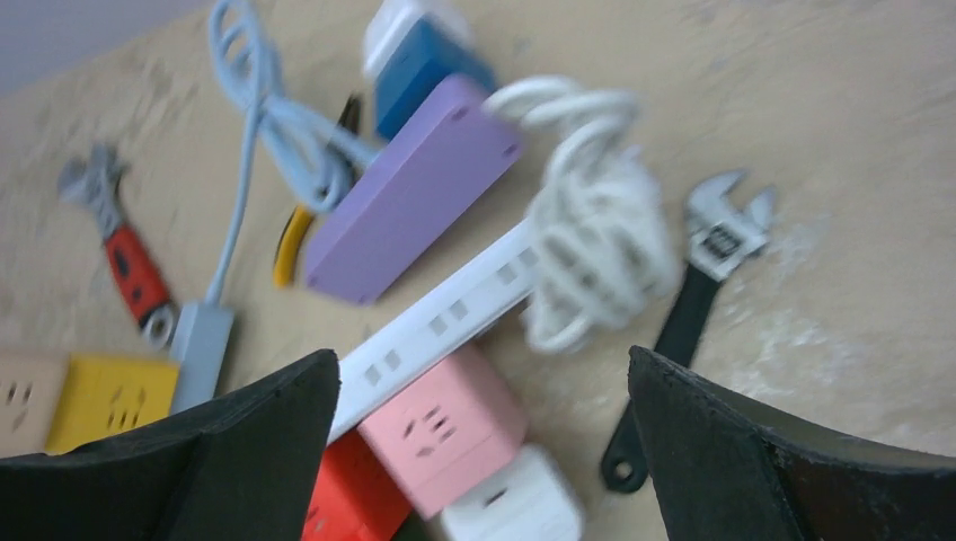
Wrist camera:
Looking at a transparency of this image from its reverse side, is the yellow block located at (117, 388) to the right or left? right
Moving the center of a region of interest from the yellow block located at (117, 388) over to the white power strip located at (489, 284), is the horizontal move to the right or left? right
Viewed upside down, would the white power strip look higher in the photo than the plug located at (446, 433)? no
